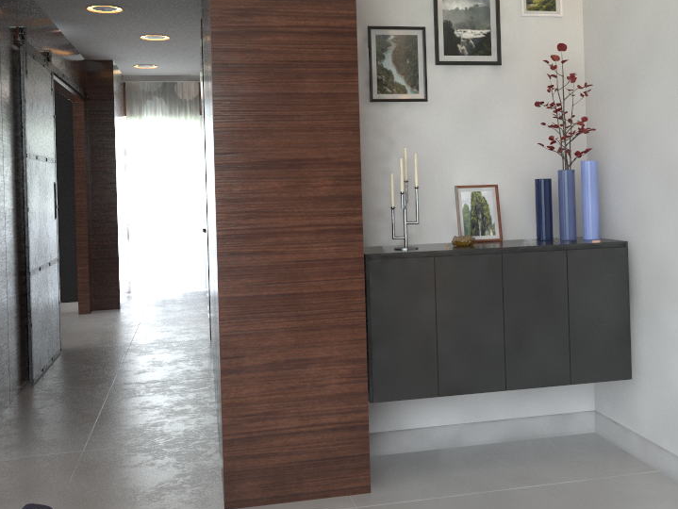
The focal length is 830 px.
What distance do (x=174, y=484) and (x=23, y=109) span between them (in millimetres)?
2856

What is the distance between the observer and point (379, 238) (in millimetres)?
3675

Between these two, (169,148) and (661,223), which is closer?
(661,223)

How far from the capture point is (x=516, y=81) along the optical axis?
12.2 feet

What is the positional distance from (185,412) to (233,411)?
152 centimetres

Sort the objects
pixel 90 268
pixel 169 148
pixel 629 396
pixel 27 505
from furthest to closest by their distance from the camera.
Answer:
pixel 169 148
pixel 90 268
pixel 629 396
pixel 27 505

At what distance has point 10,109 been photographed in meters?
5.08

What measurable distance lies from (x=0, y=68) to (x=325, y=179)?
2623mm

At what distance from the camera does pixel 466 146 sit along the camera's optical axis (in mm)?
3707

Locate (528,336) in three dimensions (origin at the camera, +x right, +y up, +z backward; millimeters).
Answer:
(775, -337, -3401)

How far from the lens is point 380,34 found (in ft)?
11.8

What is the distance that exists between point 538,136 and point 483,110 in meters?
0.29

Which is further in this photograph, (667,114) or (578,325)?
(578,325)

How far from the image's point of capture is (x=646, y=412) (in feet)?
11.3

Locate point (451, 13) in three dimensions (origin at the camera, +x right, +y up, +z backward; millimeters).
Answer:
(503, 1082, -3650)

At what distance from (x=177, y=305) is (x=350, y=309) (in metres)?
5.88

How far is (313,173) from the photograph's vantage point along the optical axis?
3.17 meters

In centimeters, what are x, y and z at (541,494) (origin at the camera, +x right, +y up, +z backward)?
(77, -90, -318)

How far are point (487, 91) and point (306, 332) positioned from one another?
4.57ft

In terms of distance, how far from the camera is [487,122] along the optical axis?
146 inches

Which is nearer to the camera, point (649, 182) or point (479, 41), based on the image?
point (649, 182)

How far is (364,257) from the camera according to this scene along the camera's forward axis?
3.30 meters

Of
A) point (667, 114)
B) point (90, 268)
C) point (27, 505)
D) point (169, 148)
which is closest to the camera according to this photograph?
point (27, 505)
